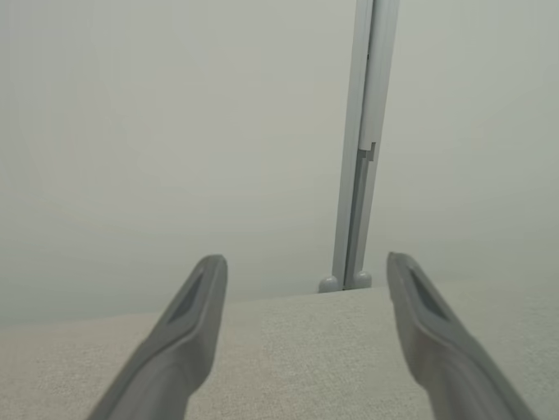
How far apart are the spot at pixel <331, 76> and the spot at pixel <338, 240> in real space, point to point? Report lengths in centimetres. Answer: about 29.3cm
Where along the depth axis is the spot at pixel <338, 240>, counting from the camera? Report lengths in centimetres. Answer: about 76.3cm
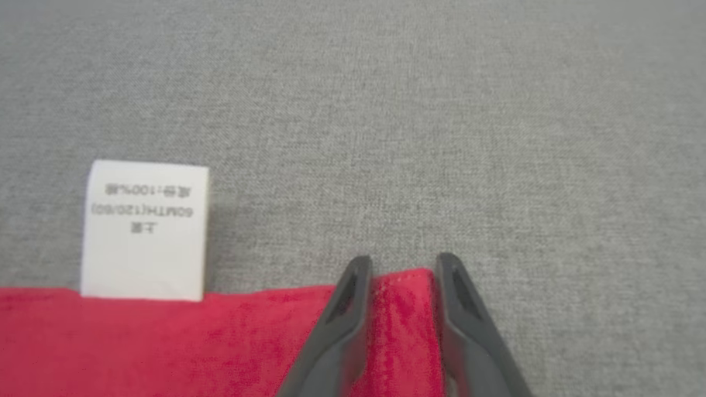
How far apart are the spot at pixel <211, 340> and the small white tag located at <144, 230> in real space, point to point? Report lengths in centimetres. Answer: about 2.9cm
Where along the depth axis is the small white tag located at <144, 230>, counting from the camera? Report lengths in centimetres. Answer: about 9.1cm
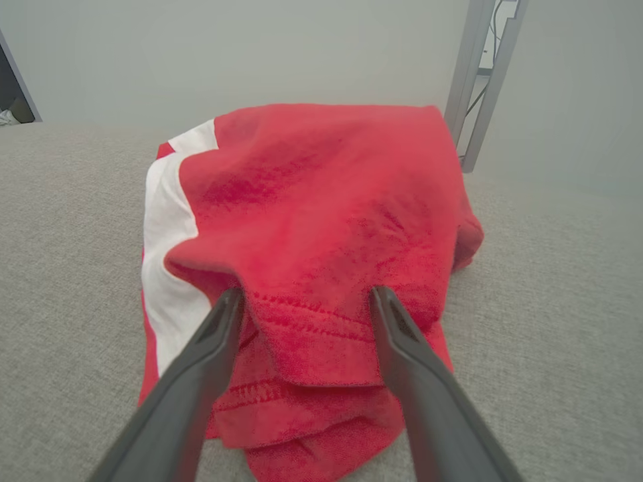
How far apart are the garment located at <309, 227> and the spot at pixel <134, 20> in real space, point to point? Report lengths in centimetres. Answer: about 74.5cm
Where along the depth axis is the spot at pixel <56, 27>, counting from the camera? Report lengths in centimetres. Answer: about 67.1cm
